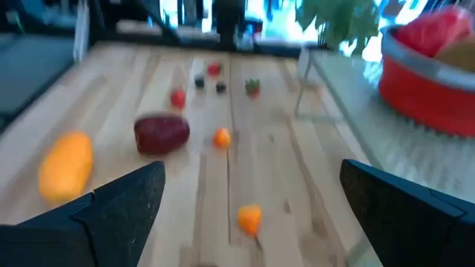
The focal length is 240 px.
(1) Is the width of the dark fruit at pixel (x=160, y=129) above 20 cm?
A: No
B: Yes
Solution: A
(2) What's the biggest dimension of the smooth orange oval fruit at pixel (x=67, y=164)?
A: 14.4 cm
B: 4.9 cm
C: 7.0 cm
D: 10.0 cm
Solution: D
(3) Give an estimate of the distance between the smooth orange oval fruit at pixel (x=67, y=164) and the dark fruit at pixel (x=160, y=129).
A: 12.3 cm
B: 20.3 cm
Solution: A
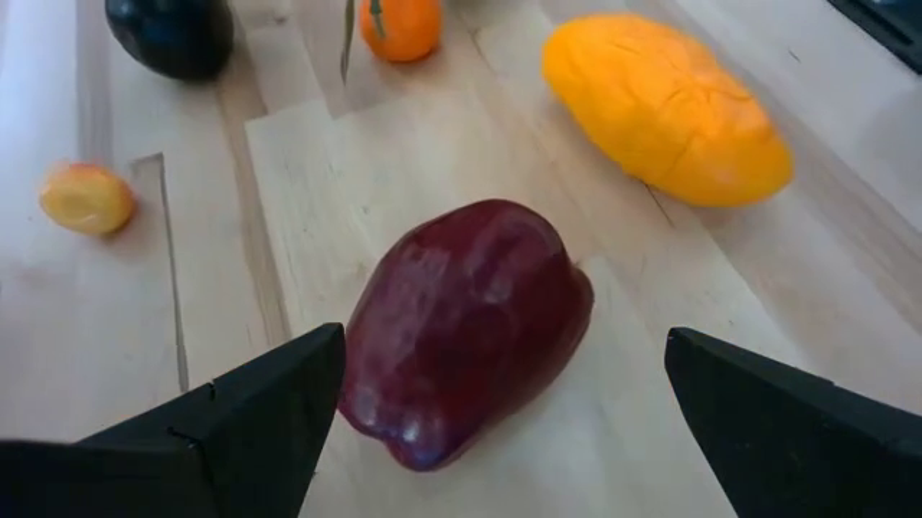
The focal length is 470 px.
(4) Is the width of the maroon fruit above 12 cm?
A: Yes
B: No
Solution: B
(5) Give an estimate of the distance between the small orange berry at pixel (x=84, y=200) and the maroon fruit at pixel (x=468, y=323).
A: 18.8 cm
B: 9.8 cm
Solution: A
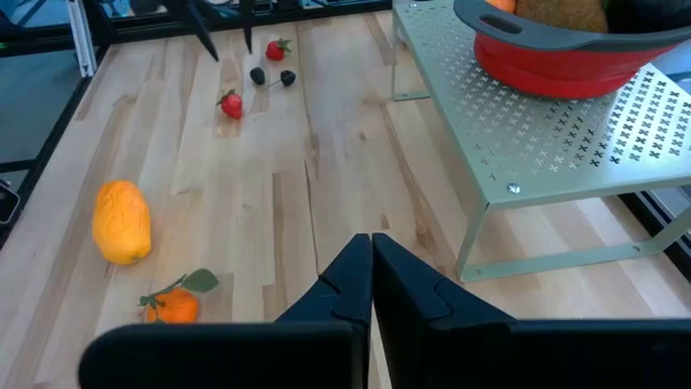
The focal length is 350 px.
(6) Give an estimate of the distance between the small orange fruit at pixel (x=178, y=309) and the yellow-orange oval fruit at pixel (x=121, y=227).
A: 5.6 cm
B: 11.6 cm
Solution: B
